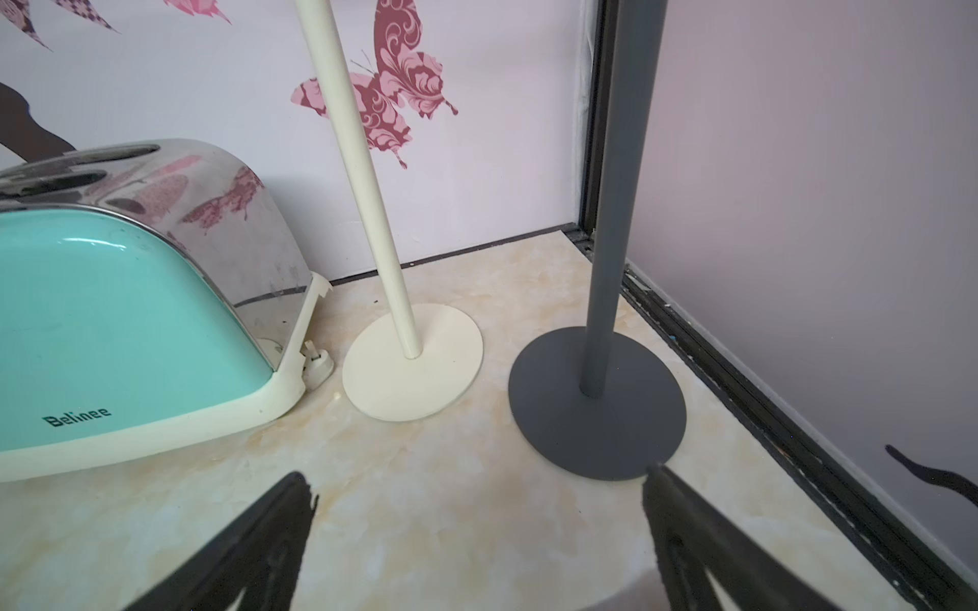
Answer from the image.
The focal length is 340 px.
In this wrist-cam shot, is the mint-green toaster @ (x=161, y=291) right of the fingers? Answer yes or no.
no
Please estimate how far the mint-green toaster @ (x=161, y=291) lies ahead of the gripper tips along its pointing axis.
roughly 12.8 cm
